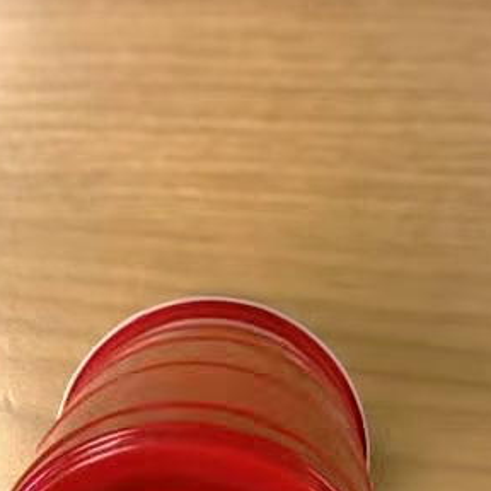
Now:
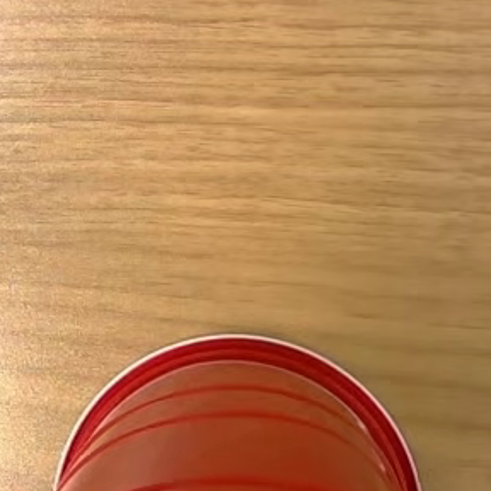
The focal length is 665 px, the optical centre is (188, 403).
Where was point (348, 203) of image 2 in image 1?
[327, 196]
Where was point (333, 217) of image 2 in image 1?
[315, 207]
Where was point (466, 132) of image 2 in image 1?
[420, 139]
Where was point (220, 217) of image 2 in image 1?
[224, 207]
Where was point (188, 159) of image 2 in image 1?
[199, 160]
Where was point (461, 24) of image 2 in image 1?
[414, 56]
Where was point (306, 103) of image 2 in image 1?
[293, 116]
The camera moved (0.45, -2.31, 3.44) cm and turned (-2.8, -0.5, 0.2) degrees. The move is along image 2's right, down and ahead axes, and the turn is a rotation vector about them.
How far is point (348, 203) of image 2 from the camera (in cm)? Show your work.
In image 1: (327, 196)
Lens distortion: small
Without the rotation = (327, 196) rotated by (2.8, 0.5, -0.2) degrees = (335, 159)
Disparity in y = 159 - 203 = -44 px
Pixels from centre = 159 - 403 = -244 px
Depth = (focal length * move down - pixels from centre * move ahead) / disparity = (665 * (-2.31) - (-244) * 3.44) / (-44) = (-1536.15 - (-839.36)) / (-44) = -696.79 / (-44) = 15.8 cm
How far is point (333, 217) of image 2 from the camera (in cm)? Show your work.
In image 1: (315, 207)
Lens distortion: small
Without the rotation = (315, 207) rotated by (2.8, 0.5, -0.2) degrees = (322, 170)
Disparity in y = 170 - 217 = -47 px
Pixels from centre = 170 - 403 = -233 px
Depth = (focal length * move down - pixels from centre * move ahead) / disparity = (665 * (-2.31) - (-233) * 3.44) / (-47) = (-1536.15 - (-801.52)) / (-47) = -734.63 / (-47) = 15.6 cm
